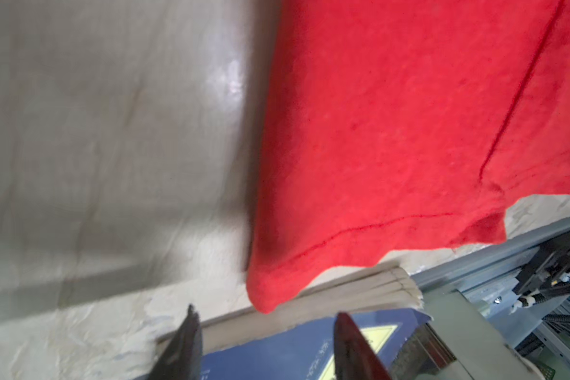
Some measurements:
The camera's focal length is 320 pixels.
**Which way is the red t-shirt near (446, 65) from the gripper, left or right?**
To bring the tool in line with the red t-shirt near (446, 65), nudge it right.

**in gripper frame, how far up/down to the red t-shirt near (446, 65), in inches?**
In the tool frame, the vertical correction needed to align with the red t-shirt near (446, 65) is 2.6 inches up.

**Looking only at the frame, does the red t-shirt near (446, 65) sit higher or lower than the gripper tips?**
The red t-shirt near (446, 65) is higher in the frame.

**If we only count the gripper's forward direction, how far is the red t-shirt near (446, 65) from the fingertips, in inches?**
The approach-axis offset between the TCP and the red t-shirt near (446, 65) is 1.1 inches.

